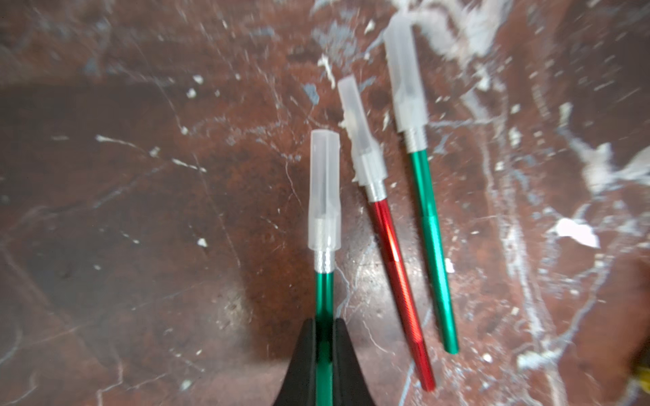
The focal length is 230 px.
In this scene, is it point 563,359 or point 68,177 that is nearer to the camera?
point 68,177

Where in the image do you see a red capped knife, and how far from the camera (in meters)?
(393, 245), 0.103 meters

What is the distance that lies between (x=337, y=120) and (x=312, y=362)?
0.285ft

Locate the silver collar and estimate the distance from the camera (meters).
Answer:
[325, 260], 0.085 meters

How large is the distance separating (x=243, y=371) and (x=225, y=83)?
0.123 meters

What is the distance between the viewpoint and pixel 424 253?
111 mm

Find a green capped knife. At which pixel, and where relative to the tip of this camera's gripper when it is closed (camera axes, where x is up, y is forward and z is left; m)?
[435,245], offset (0.032, 0.009, -0.051)

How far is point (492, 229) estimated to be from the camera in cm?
11.4

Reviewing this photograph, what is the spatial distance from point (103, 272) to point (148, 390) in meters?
0.056

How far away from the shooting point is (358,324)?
0.112 metres

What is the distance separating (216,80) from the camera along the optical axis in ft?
0.310

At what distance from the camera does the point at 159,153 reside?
0.312 feet

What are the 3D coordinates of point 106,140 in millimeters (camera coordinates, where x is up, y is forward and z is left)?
(23, 93, 88)

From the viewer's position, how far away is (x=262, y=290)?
10.5 centimetres

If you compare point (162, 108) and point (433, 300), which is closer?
point (162, 108)

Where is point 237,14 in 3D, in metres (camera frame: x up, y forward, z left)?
(0.072, 0.093, 0.035)

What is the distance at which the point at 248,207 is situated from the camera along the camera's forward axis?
0.101 metres

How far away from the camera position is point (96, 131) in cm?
9.2

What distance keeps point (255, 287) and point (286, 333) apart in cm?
2.6

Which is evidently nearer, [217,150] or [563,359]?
[217,150]

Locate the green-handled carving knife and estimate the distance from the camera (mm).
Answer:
(325, 292), 88 mm
